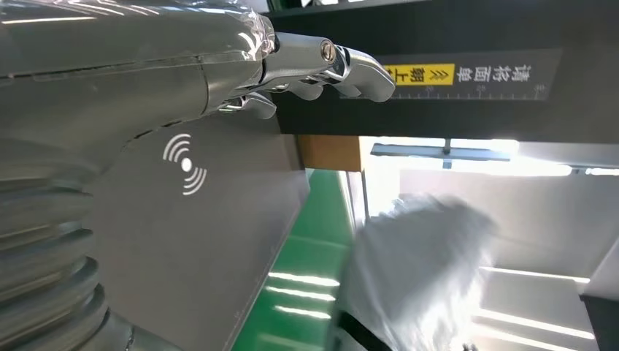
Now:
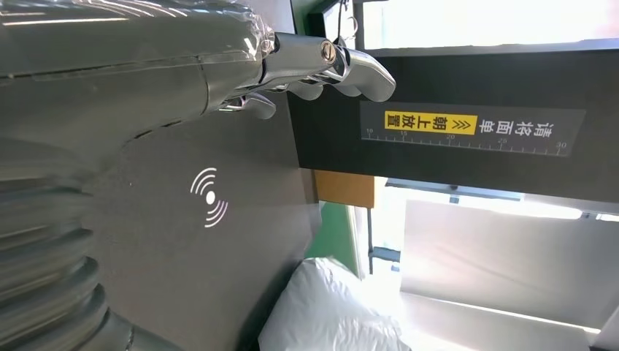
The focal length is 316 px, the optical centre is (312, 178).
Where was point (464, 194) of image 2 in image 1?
[456, 157]
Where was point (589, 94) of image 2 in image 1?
[565, 31]
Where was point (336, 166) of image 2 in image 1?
[317, 129]
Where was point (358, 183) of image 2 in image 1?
[343, 147]
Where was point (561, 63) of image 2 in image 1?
[536, 0]
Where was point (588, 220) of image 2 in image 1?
[578, 175]
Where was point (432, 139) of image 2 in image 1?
[411, 92]
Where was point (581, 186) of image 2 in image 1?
[560, 129]
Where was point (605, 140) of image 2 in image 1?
[582, 78]
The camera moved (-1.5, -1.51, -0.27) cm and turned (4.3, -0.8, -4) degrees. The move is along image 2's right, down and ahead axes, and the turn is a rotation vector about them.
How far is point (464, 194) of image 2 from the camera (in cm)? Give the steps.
Same point in image 1: (456, 157)
Lens distortion: small
With the camera's turn undone = (456, 157) rotated by (-4.3, 0.8, 4) degrees = (462, 191)
Parallax in y = 191 − 194 = -3 px, too small to triangulate
Depth ≈ 269.8 cm
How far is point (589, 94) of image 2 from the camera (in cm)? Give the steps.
Same point in image 1: (565, 31)
Lens distortion: small
With the camera's turn undone = (565, 31) rotated by (-4.3, 0.8, 4) degrees = (573, 75)
Parallax in y = 75 − 94 = -19 px
Pixels from centre = 75 − 178 = -103 px
Depth = (focal length × move down − pixels from centre × move ahead) / parallax = (316 × (-1.51) − (-103) × (-0.27)) / (-19) = (-477.16 − 27.81) / (-19) = -504.97 / (-19) = 26.6 cm
